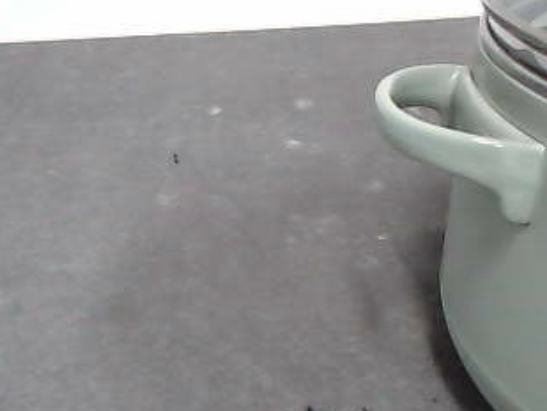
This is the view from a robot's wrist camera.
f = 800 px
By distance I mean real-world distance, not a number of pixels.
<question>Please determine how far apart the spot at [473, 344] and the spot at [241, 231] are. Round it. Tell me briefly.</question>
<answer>That's roughly 18 centimetres.</answer>
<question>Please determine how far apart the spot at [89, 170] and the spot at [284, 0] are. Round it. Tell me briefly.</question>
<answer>That's roughly 34 centimetres.</answer>
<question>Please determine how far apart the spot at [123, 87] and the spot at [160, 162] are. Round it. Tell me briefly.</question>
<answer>That's roughly 15 centimetres.</answer>
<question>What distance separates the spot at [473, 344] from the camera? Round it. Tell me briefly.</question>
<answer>Roughly 28 centimetres from the viewpoint.</answer>
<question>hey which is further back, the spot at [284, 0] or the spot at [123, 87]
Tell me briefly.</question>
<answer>That would be the spot at [284, 0].</answer>
